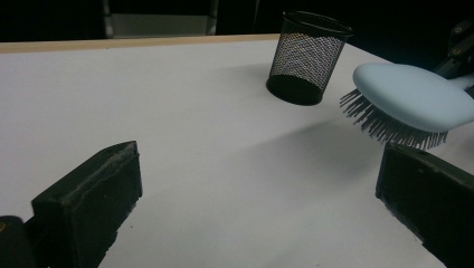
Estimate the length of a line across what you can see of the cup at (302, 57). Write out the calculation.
Real size ~ 7.6 cm
Edges: (276, 51), (334, 66)
Apparent size = sqrt((334 - 276)**2 + (66 - 51)**2) = 60 px
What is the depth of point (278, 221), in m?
0.18
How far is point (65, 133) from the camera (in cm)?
20.8
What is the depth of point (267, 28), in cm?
168.3
